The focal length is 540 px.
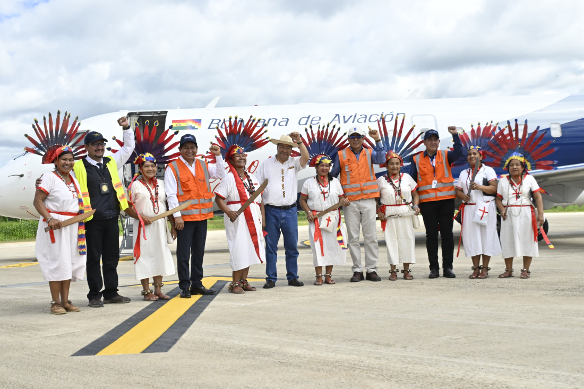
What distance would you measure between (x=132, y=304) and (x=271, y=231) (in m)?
1.91

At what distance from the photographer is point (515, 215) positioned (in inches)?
277

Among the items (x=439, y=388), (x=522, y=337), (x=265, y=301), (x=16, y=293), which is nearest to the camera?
(x=439, y=388)

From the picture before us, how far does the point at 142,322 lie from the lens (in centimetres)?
483

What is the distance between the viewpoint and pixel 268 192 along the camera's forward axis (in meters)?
6.86

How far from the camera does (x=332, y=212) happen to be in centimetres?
704

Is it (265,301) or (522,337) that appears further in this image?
(265,301)

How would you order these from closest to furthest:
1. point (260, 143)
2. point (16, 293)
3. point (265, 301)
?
point (265, 301), point (16, 293), point (260, 143)

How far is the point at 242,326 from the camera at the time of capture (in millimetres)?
4547

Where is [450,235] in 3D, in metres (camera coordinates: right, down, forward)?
(2.15, 0.55, 7.37)

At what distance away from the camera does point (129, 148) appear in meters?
6.16

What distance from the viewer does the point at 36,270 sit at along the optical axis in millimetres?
10222

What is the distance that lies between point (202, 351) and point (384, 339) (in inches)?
51.2

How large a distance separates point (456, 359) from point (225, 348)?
60.6 inches

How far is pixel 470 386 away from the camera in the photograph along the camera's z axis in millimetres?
2852

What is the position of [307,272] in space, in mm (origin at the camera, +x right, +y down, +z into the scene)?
(237, 1221, 8504)

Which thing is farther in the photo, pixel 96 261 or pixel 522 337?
pixel 96 261

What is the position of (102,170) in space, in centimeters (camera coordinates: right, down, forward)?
(-206, -26, 592)

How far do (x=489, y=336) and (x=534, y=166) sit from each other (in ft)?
27.4

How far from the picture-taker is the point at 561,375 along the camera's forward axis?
2.97 m

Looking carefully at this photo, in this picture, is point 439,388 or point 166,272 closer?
point 439,388

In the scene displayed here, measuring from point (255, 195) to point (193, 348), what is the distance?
9.61ft

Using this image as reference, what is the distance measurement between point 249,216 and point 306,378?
3.61 meters
